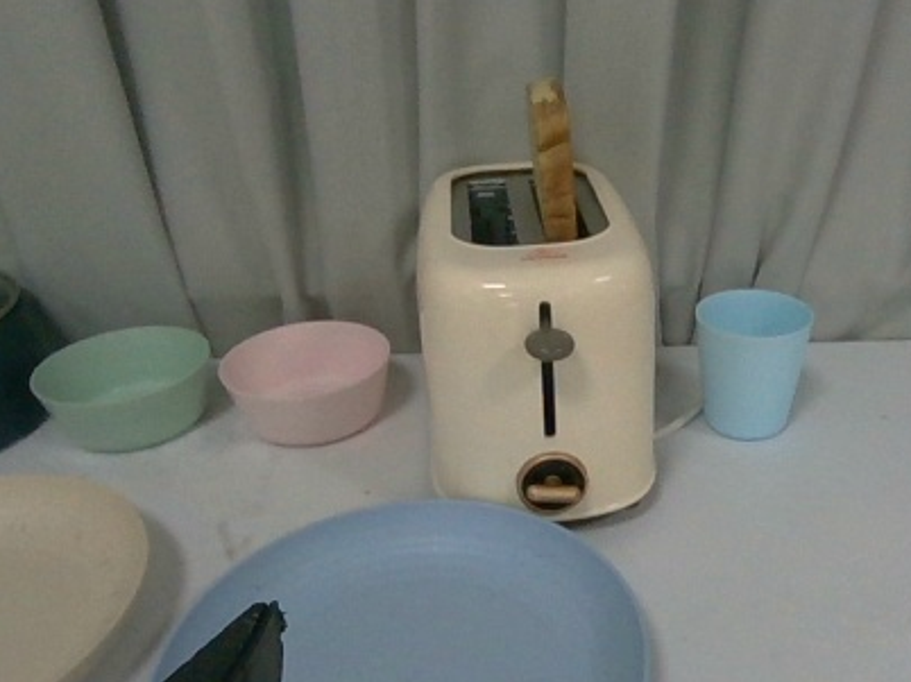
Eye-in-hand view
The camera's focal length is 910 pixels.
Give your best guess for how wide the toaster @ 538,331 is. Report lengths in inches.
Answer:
5.0
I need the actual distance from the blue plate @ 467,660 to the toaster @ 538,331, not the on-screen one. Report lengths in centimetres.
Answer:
16.6
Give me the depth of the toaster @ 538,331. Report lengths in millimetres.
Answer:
456
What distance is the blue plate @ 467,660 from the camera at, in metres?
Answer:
0.439
